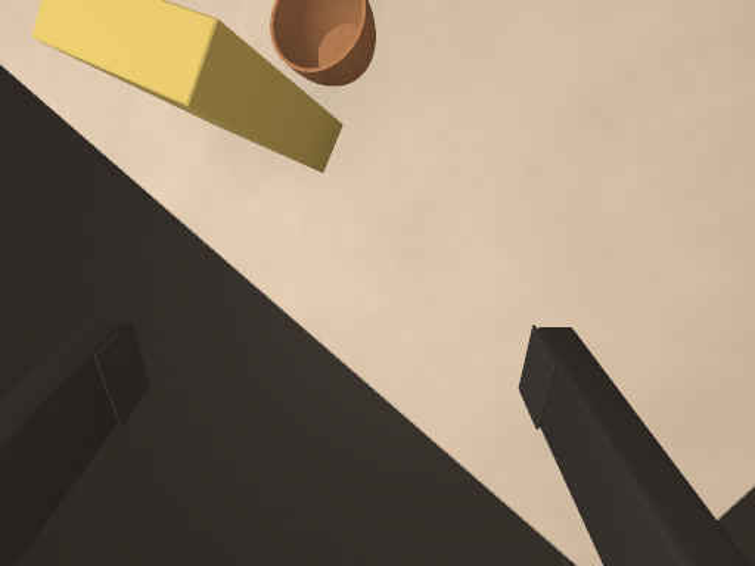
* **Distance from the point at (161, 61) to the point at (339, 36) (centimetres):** 15.4 centimeters
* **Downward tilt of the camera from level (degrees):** 72 degrees
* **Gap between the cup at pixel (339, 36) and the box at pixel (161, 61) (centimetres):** 1.3 centimeters
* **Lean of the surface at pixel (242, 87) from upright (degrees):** 0 degrees
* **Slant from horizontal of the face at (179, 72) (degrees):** 0 degrees
